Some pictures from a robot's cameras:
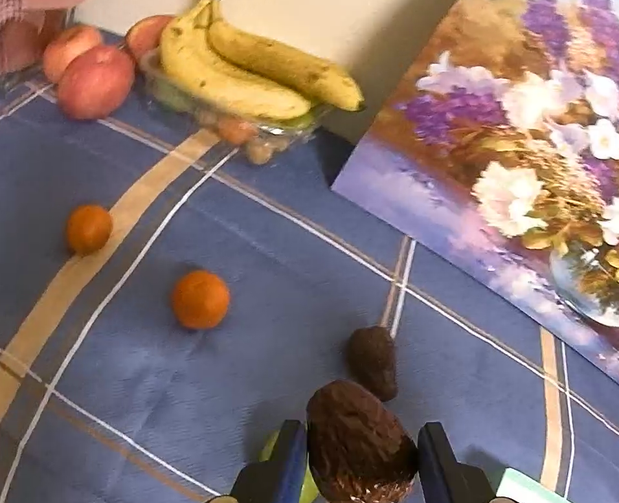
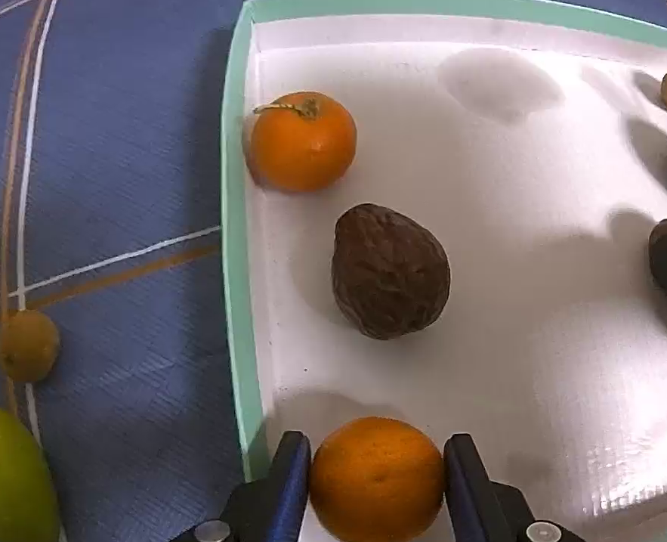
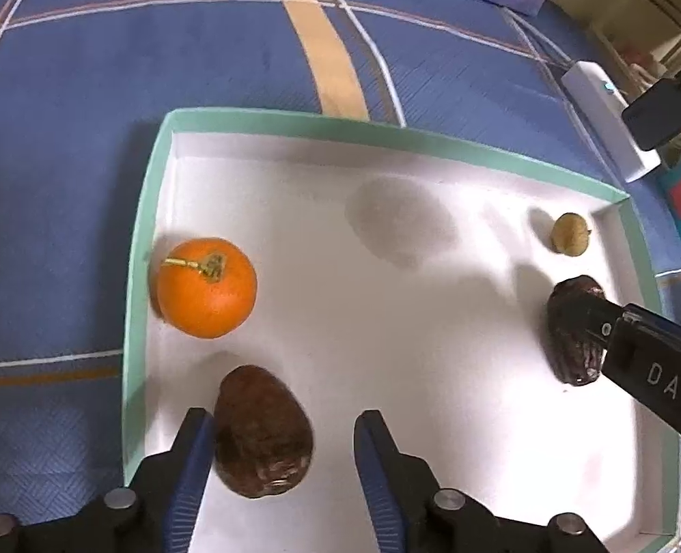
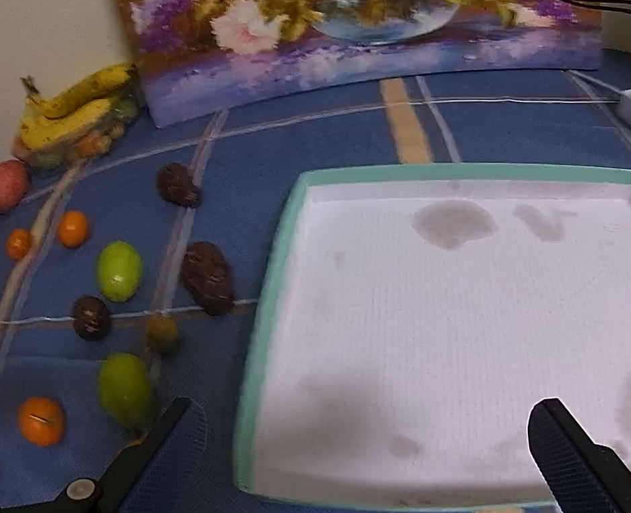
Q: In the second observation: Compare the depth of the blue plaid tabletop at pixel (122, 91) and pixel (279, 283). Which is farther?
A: the blue plaid tabletop at pixel (122, 91)
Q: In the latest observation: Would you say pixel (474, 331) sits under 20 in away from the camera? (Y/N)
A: Y
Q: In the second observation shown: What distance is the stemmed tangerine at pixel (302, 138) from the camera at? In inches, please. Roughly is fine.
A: 6 in
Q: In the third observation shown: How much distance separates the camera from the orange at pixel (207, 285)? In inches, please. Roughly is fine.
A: 5 in
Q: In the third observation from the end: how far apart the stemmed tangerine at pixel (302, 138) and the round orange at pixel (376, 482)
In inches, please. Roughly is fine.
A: 4 in
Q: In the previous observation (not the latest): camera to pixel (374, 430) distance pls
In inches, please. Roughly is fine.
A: 4 in
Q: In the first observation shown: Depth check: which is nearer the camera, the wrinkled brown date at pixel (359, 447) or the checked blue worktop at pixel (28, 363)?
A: the wrinkled brown date
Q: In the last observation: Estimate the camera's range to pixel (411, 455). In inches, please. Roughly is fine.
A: 8 in
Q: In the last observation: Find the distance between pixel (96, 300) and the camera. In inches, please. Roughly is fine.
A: 11 in
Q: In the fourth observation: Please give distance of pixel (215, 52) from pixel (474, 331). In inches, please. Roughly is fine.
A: 17 in
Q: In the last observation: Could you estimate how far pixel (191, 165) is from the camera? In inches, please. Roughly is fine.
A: 16 in
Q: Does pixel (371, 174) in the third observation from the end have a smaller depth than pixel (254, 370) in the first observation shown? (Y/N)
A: Y
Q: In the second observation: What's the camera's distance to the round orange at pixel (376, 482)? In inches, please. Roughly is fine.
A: 4 in
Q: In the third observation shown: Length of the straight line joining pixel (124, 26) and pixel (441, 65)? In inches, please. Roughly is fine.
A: 8 in
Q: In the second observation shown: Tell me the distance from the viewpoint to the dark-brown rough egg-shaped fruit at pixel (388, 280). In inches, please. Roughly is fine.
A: 5 in
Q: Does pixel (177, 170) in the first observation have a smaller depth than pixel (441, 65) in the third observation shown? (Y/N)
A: N
